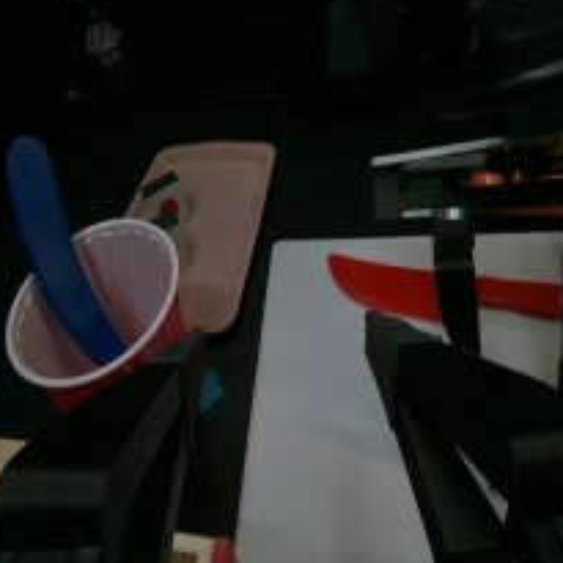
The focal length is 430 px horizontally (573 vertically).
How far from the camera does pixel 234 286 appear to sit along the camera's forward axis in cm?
35.8

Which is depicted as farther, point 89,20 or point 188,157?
point 89,20

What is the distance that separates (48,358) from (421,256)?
279mm

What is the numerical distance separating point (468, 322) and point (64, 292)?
225 millimetres

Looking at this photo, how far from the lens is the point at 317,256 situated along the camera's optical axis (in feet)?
1.217

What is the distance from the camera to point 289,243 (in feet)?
1.265

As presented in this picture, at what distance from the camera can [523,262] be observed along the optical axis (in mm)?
335

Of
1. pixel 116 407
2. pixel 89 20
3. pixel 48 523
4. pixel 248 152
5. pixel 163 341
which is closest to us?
pixel 48 523

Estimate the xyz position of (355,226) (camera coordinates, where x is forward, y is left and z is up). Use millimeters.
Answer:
(388, -67, 38)

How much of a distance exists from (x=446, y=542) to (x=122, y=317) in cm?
24.2

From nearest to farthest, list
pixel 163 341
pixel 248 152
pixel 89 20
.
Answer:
pixel 163 341 < pixel 248 152 < pixel 89 20

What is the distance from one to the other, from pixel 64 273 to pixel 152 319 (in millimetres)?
63

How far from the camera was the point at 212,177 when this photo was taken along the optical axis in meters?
0.464

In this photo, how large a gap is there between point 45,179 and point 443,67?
0.456 meters

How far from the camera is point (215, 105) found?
55.7cm

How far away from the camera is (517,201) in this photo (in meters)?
0.189

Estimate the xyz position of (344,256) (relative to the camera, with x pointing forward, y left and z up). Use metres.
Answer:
(0.364, -0.054, 0.016)

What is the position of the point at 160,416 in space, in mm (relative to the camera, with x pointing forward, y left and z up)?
(108, 31, -26)

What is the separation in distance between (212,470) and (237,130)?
1.093 ft

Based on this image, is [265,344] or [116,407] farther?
[265,344]

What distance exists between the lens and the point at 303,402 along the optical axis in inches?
11.58

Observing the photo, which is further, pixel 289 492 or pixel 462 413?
pixel 289 492

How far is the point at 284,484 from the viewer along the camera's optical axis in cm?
26.3
